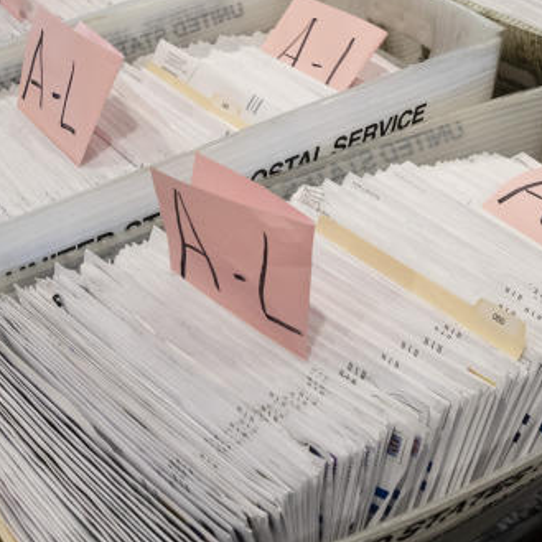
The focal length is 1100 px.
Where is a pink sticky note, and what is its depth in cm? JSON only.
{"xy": [241, 249], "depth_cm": 65.8}
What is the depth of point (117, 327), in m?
0.683
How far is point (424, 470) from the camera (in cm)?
62.6
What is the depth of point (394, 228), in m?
0.755
